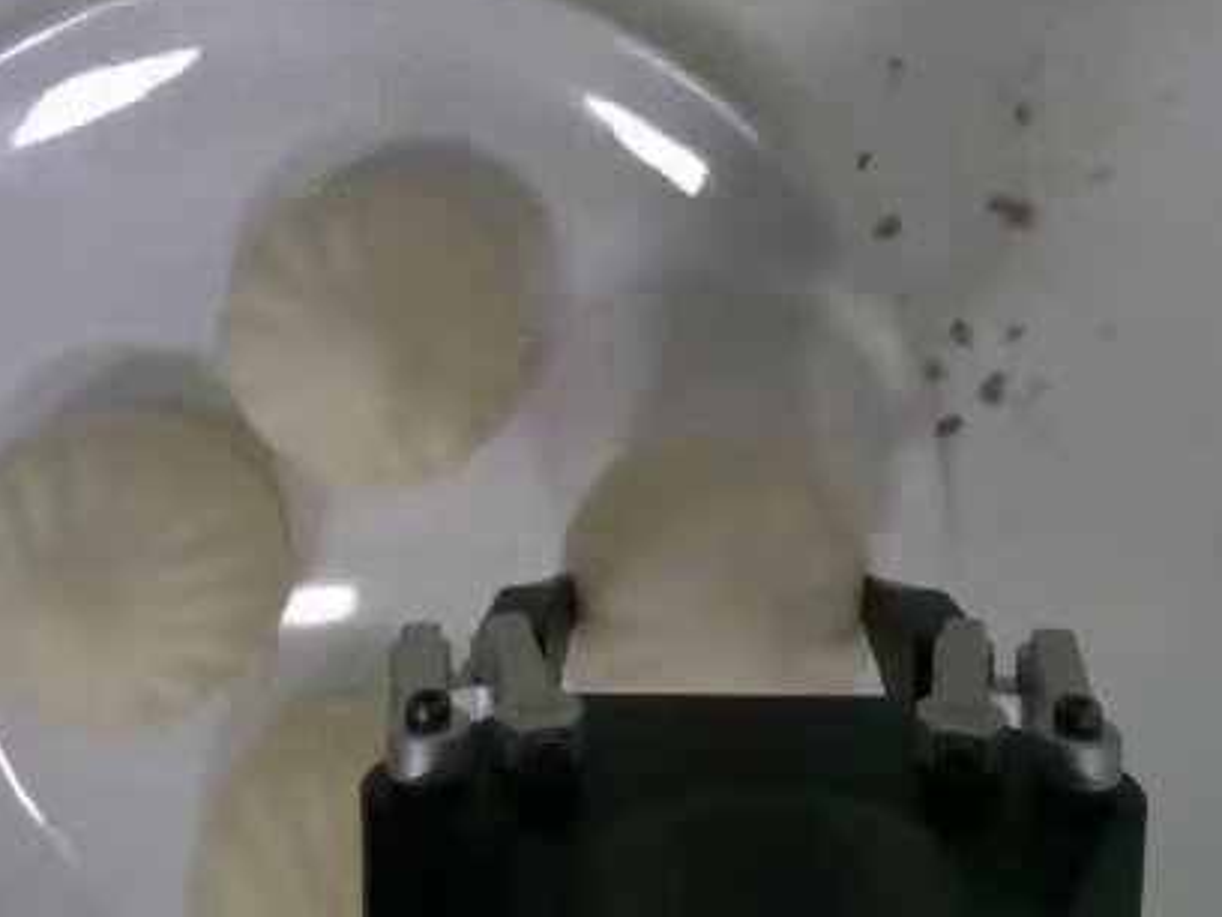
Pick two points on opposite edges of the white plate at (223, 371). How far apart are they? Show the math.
Real span ≈ 18.6 cm
Edge pixels: (67, 18), (359, 675)
Apparent span = √((359 - 67)² + (675 - 18)²) = 719 px
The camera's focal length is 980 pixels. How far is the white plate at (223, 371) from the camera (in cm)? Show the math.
Distance from the camera = focal length · real span / apparent span = 980 · 18.6 / 719 = 25.4 cm
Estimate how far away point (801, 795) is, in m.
0.141
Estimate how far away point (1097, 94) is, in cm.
31.0
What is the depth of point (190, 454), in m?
0.248
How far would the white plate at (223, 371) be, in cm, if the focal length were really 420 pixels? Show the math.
Distance from the camera = focal length · real span / apparent span = 420 · 18.6 / 719 = 10.9 cm
